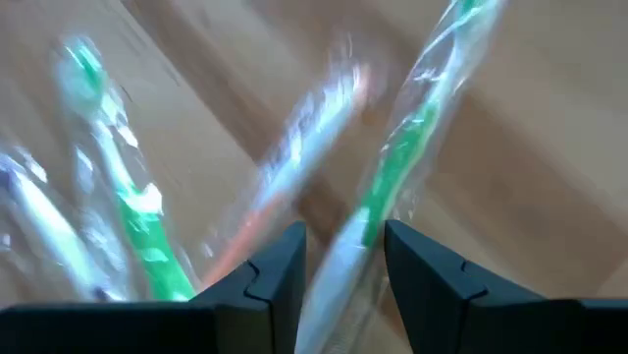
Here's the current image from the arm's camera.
Query: Am I supposed to move up or down in my camera frame to point at the wrapper @ x=454, y=49?
Result: up
Query: would 6 cm of forward travel leave the gripper short of the green-handled toothbrush @ x=92, y=99
Return a boolean.
Result: false
Query: How far does the camera sit from the wrapper @ x=454, y=49 (cm)? A rough figure will do.
Result: 13 cm
